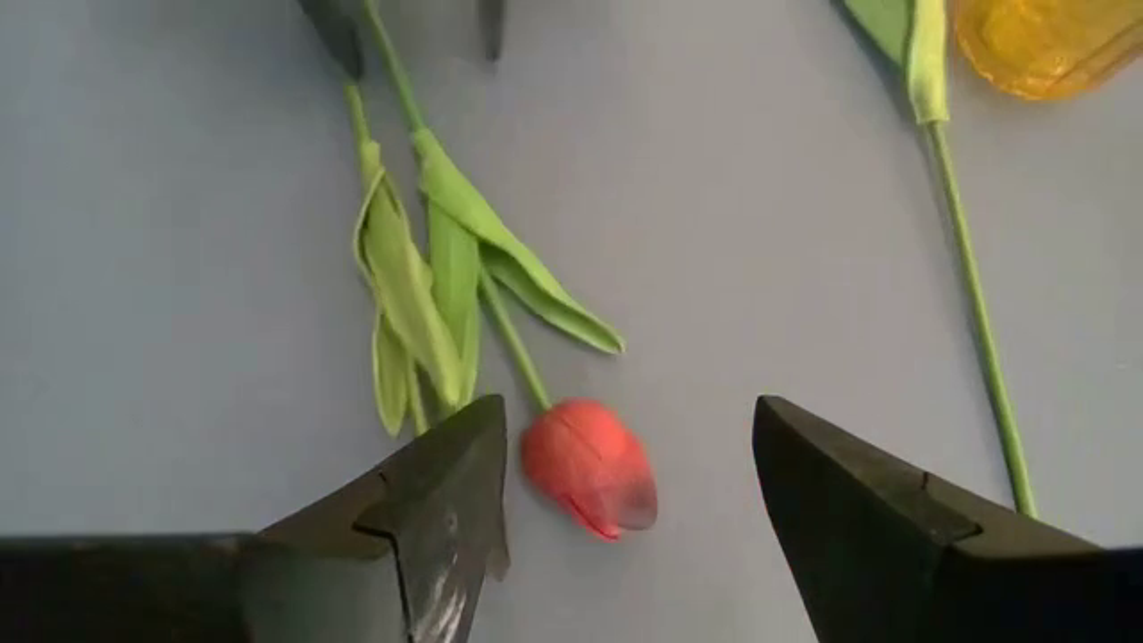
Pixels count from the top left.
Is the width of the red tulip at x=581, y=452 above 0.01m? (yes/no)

Yes

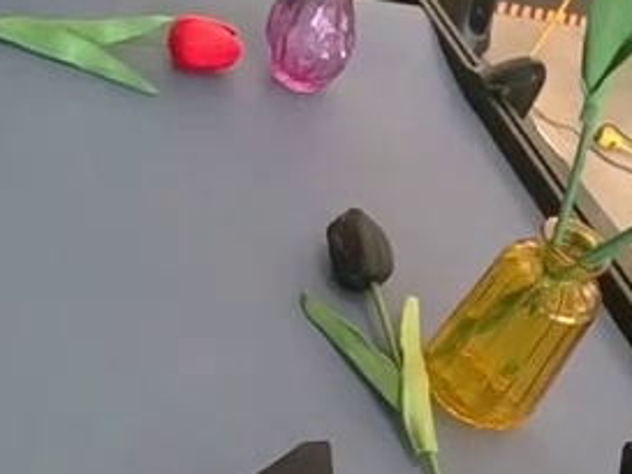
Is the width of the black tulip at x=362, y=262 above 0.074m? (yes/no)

No

